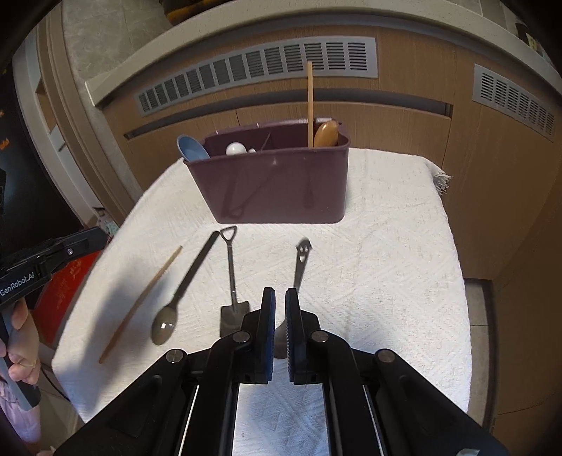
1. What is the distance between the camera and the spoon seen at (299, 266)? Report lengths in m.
About 0.231 meters.
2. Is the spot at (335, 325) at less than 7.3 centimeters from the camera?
No.
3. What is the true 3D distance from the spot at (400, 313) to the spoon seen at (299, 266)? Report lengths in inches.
About 4.6 inches.
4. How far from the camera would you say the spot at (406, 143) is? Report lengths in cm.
About 34.0 centimeters.
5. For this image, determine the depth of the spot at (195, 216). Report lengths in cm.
About 31.9 centimeters.
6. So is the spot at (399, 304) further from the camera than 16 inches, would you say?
No.
